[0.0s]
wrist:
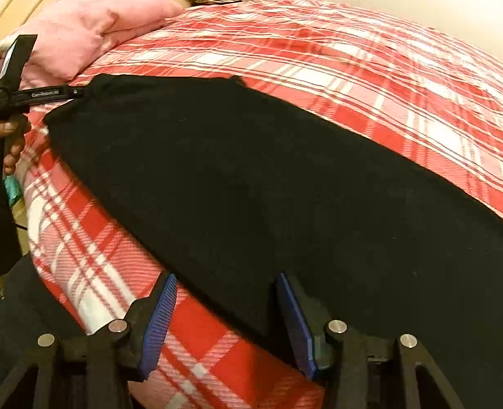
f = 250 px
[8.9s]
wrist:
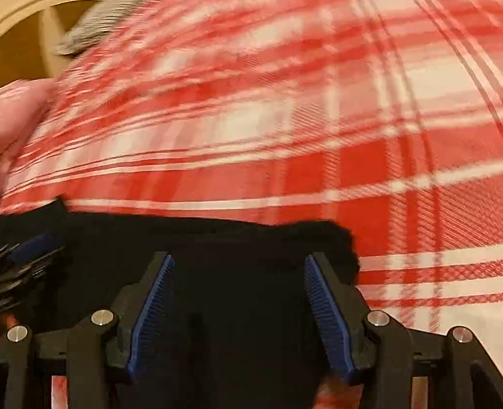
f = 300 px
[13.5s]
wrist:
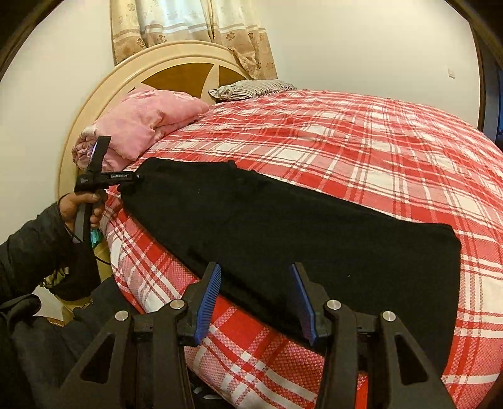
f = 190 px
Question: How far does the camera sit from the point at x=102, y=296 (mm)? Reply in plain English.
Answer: Close to 237 millimetres.

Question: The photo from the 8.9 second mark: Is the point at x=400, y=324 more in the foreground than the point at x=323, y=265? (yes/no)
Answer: yes

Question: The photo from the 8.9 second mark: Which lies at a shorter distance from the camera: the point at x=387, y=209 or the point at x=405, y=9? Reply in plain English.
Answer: The point at x=387, y=209 sits closer.

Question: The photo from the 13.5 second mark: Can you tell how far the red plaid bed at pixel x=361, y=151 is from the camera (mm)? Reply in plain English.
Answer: I'd say 322 millimetres.

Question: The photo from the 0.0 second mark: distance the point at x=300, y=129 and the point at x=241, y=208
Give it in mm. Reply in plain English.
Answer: The distance is about 81 millimetres.

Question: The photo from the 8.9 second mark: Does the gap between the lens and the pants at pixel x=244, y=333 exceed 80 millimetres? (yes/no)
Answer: yes

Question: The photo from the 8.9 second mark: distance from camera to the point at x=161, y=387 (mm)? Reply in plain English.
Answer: Looks like 142 millimetres.

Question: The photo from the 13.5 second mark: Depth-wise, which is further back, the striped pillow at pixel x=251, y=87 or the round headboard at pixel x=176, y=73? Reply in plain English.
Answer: The more distant is the striped pillow.

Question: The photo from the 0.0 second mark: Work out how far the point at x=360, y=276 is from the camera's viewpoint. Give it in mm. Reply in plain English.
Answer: The depth is 119 millimetres.

